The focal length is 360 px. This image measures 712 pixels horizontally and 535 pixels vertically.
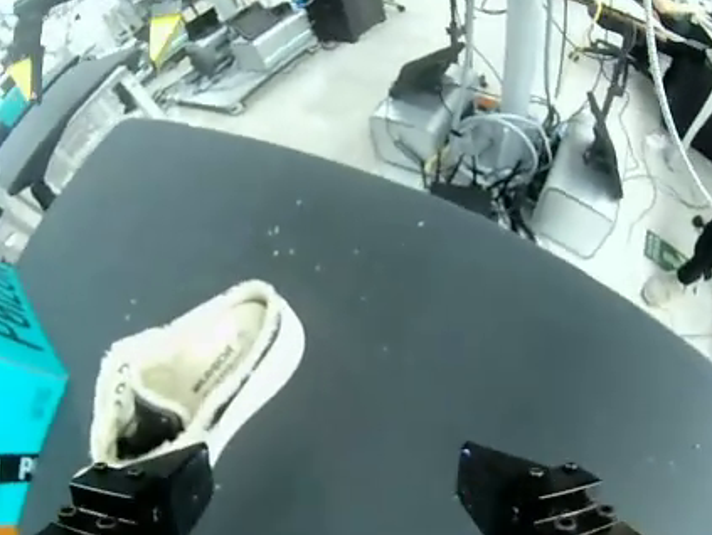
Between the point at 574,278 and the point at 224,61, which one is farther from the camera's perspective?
the point at 224,61

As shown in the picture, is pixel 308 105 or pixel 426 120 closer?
pixel 426 120

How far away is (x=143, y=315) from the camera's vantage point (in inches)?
13.03

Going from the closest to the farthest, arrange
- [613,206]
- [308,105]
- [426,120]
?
1. [613,206]
2. [426,120]
3. [308,105]

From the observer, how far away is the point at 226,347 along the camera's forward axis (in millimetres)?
270

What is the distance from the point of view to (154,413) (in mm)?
195

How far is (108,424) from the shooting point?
0.195 meters

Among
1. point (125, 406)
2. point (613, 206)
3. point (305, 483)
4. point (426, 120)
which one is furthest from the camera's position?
point (426, 120)

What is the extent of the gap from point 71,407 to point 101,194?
346 mm

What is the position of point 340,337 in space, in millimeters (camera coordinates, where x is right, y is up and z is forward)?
(-12, -56, 281)

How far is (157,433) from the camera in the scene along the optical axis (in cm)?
19.6

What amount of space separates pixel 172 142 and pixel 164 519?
0.548 metres

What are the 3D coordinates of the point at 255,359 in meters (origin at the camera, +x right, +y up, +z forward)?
(-0.069, -0.062, 0.230)

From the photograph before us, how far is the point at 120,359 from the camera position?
20.5cm

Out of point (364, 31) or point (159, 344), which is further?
point (364, 31)

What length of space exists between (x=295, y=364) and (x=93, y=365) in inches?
10.15

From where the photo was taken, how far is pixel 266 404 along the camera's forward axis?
0.265 m

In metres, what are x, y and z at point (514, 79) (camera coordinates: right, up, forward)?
(0.427, 0.524, 0.803)

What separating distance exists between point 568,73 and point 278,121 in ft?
5.302

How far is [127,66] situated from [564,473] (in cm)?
148.5

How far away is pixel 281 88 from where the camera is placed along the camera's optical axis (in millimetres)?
1759

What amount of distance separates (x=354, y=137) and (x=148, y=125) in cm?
101.5

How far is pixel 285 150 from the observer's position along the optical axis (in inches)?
15.82
